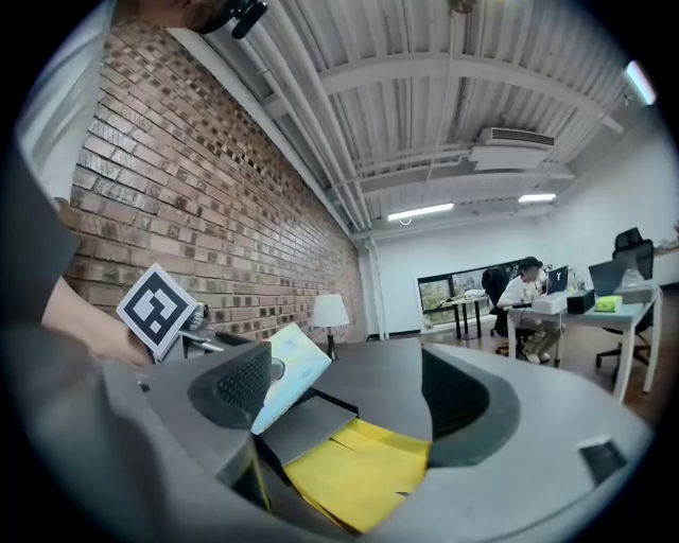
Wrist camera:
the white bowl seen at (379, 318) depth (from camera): Not found.
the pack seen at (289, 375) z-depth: 163 millimetres.
